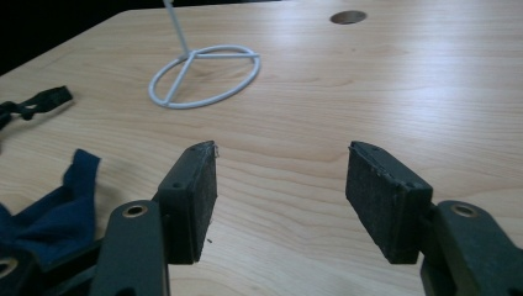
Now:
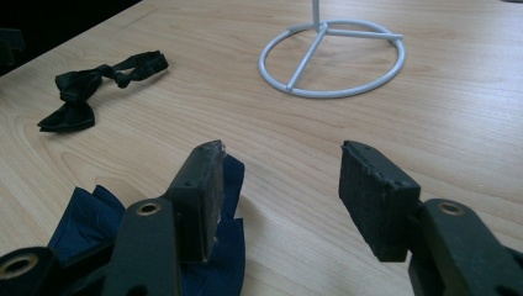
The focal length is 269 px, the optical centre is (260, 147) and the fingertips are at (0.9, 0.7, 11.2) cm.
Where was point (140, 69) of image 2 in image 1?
[43, 103]
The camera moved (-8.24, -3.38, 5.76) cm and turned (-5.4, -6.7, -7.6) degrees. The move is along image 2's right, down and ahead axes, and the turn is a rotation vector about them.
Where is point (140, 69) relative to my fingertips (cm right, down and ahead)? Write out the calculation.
Match in image 1: (43, 103)
Lens distortion: small
With the camera's turn undone = (43, 103) rotated by (5.4, 6.7, 7.6) degrees = (95, 56)
Disparity in x = 95 - 140 = -45 px
Pixels from centre = 95 - 260 = -165 px
Depth = (focal length × move right - pixels from centre × move ahead) / disparity = (269 × (-8.24) - (-165) × 5.76) / (-45) = (-2216.56 - (-950.4)) / (-45) = -1266.16 / (-45) = 28.1 cm
Right of the camera ≈ -12.8 cm
Down from the camera ≈ -8.2 cm
Offset = (right, down, depth) - fingertips = (-12.8, -8.2, 28.1) - (0.9, 0.7, 11.2) = (-13.7, -8.9, 16.9) cm
Between the fingers? no
